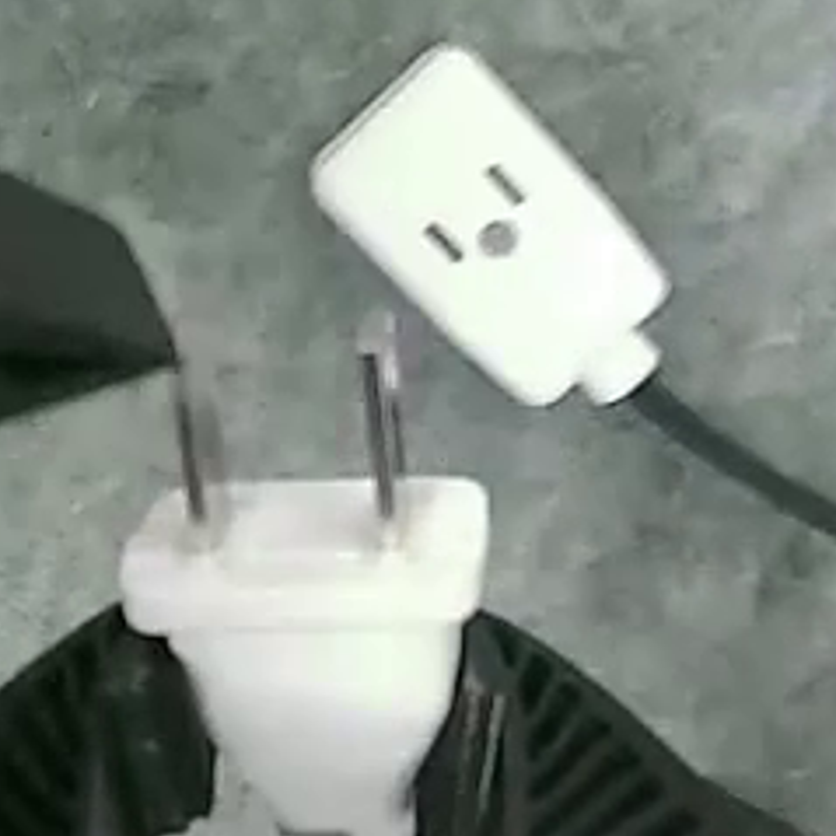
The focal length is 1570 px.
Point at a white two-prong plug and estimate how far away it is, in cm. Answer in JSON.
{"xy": [309, 603], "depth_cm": 10.7}
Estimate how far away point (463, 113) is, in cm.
22.1
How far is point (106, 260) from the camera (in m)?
0.091
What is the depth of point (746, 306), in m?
0.257
